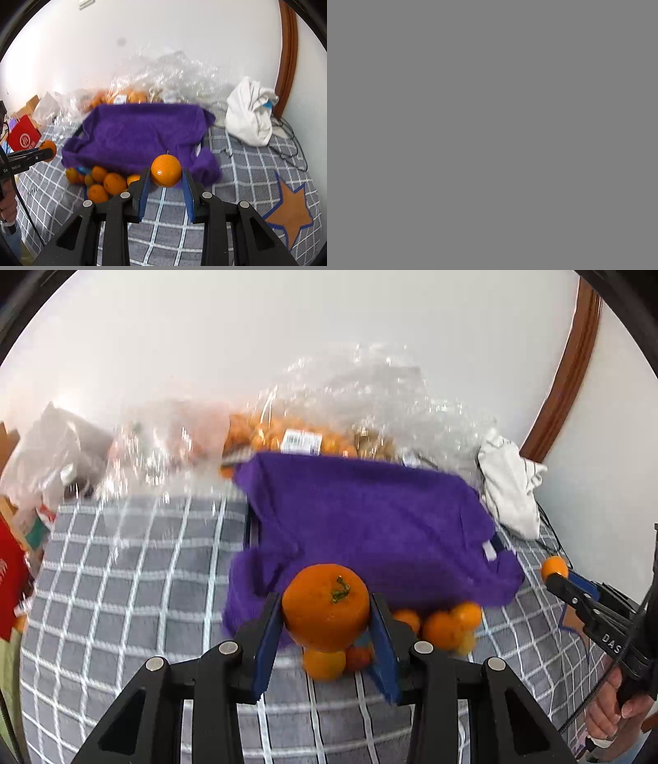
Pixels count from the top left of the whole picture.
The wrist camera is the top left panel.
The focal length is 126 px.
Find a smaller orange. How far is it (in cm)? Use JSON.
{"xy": [166, 171], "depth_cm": 10.7}
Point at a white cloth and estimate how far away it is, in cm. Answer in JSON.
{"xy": [250, 114], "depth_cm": 22.7}
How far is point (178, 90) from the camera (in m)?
0.373
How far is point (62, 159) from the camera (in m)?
0.253
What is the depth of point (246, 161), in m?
0.227
